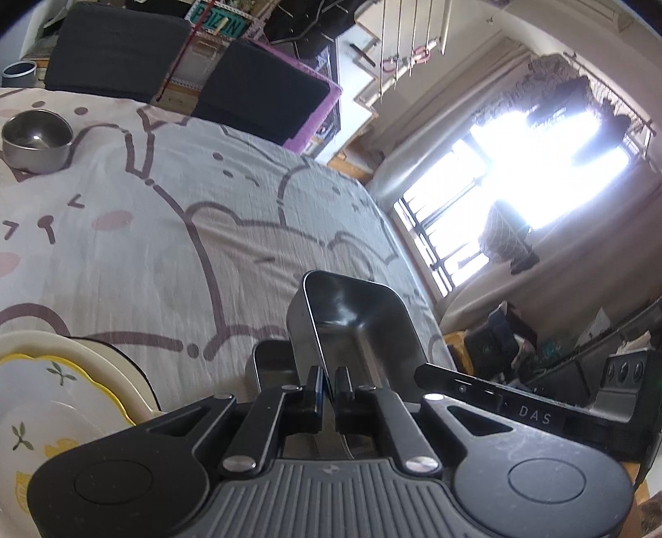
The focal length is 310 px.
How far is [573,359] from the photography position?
1291 mm

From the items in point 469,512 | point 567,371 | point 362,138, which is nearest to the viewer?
point 469,512

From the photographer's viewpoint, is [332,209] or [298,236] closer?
[298,236]

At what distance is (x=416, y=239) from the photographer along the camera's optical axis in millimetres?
2801

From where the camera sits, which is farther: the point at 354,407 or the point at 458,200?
the point at 458,200

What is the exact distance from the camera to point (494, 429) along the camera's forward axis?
0.07 meters

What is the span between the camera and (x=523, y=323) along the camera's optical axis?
1.84 metres

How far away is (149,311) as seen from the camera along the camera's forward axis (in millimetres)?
260

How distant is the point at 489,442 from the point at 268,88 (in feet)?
3.56

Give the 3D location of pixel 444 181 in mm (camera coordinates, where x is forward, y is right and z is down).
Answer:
(2717, 1122, -1183)

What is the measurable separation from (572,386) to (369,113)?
7.783ft

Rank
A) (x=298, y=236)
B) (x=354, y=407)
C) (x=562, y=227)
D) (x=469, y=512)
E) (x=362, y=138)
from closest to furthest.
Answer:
(x=469, y=512)
(x=354, y=407)
(x=298, y=236)
(x=562, y=227)
(x=362, y=138)

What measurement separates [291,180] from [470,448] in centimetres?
57.0

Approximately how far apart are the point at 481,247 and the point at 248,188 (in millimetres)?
1676

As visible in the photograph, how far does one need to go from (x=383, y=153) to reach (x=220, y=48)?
80.69 inches

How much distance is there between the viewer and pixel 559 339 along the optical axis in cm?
180.9

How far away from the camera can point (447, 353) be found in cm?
58.5

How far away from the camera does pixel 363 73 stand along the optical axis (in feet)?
5.81

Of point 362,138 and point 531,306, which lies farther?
point 362,138

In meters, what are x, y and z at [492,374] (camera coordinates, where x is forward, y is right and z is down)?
(1.751, 1.042, 0.462)

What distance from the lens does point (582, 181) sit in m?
1.57

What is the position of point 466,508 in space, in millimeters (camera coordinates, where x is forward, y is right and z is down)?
(45, 26, 39)

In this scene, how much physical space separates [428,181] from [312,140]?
1272mm
